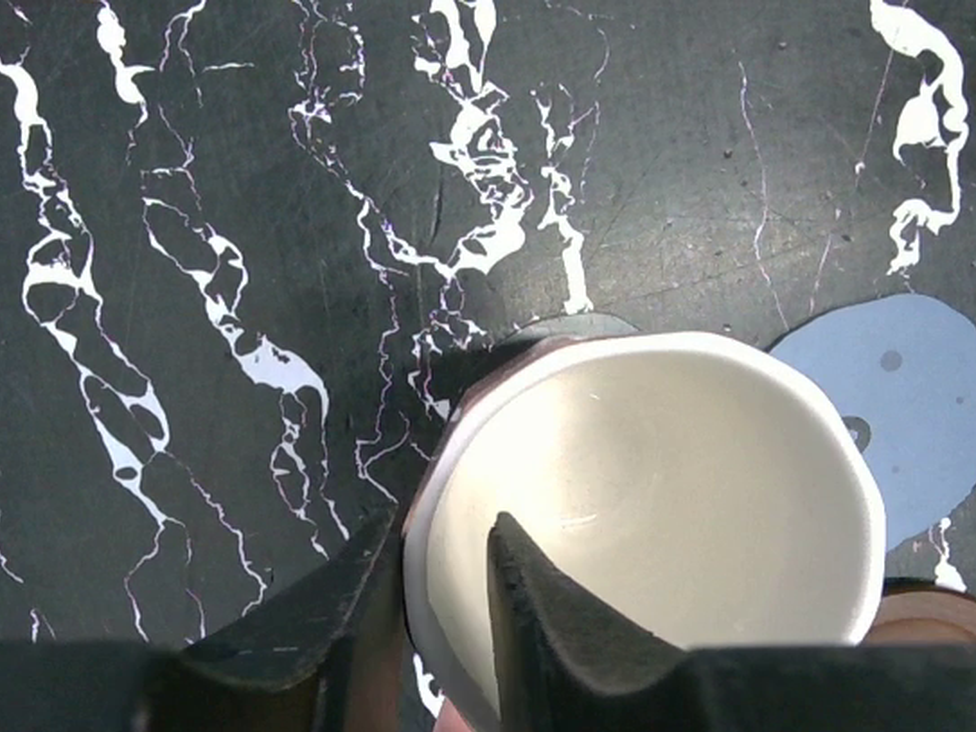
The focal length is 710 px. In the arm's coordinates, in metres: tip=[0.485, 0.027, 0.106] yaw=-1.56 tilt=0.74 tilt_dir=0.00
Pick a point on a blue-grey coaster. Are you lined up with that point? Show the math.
Blue-grey coaster: at (905, 367)
Spot straight below the gripper: (445, 526)
Error right in the picture ≈ 0.146 m
Error up in the picture ≈ 0.030 m
Picture right, in the arm's axes = (cos(yaw), sin(yaw)) = (cos(-1.56), sin(-1.56)) = (0.011, -1.000)
Picture up, in the arm's axes = (-sin(yaw), cos(yaw)) = (1.000, 0.011)
Move = error right × picture right + error up × picture up = 0.146 × (0.011, -1.000) + 0.030 × (1.000, 0.011) = (0.032, -0.146) m
Target = tip + move = (0.485, 0.027) + (0.032, -0.146) = (0.517, -0.119) m
Length of the move = √(0.032² + (-0.146)²) = 0.149 m
Lined up (within 0.02 m)? 0.149 ≥ 0.02, so no
